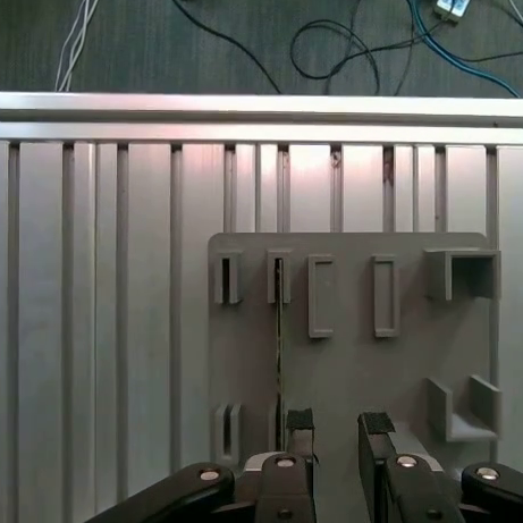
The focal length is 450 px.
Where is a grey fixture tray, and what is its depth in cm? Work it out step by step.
Location: (386, 312)
Edges: (209, 378), (487, 376)
Size in the image = √((487 - 209)² + (378 - 376)²) = 278 px
True size ≈ 20.5 cm
Distance from the camera = focal length · true size / size in the image = 450 · 20.5 / 278 = 33.2 cm
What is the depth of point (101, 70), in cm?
115.6
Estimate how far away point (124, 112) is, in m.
0.331
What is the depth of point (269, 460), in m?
0.112
